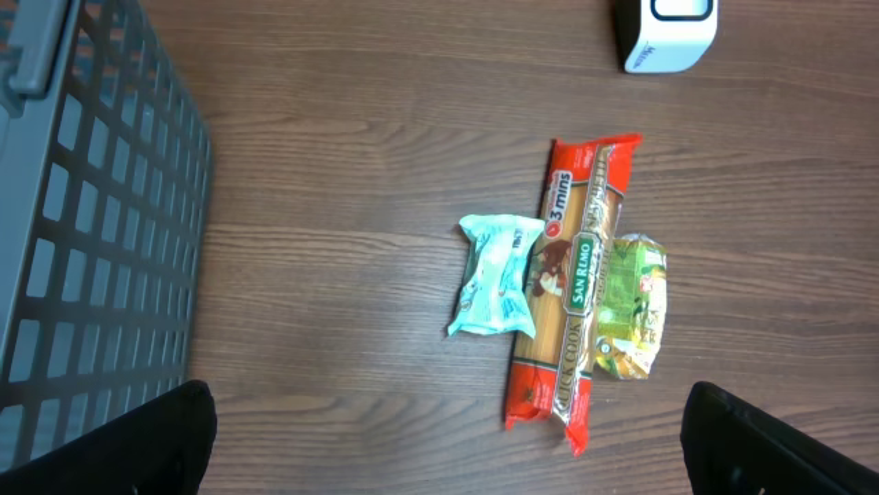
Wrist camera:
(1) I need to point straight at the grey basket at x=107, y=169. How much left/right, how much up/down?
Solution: 19.6 centimetres to the left / 0.0 centimetres up
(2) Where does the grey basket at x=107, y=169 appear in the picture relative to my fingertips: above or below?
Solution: above
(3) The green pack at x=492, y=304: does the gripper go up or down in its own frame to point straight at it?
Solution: down
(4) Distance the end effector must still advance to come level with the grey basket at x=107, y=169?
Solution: 18.0 centimetres
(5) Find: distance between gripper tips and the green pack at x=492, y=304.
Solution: 32.9 centimetres
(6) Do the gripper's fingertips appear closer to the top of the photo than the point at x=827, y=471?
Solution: yes
